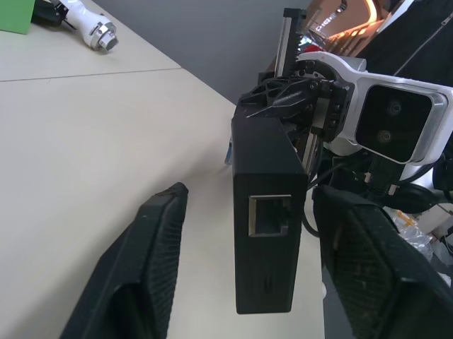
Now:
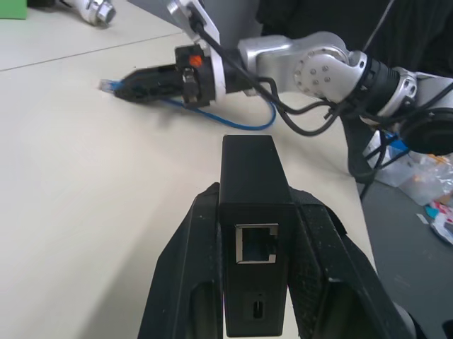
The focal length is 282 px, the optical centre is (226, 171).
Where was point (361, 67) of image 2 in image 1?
moved
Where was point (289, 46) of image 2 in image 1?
moved
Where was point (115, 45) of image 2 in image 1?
[110, 72]
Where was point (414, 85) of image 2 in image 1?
moved
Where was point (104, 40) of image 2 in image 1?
[101, 65]
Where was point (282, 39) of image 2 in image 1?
moved
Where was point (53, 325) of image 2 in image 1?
out of view
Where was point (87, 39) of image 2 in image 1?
[84, 62]
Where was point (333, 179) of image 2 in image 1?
hidden
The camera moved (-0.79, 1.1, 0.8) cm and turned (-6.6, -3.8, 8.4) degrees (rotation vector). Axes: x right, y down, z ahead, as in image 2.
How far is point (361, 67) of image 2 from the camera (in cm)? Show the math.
Same point in image 1: it moved, so can't triangulate
Depth ≈ 28.3 cm
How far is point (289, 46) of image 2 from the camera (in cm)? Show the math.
Same point in image 1: it moved, so can't triangulate
Depth ≈ 29.2 cm
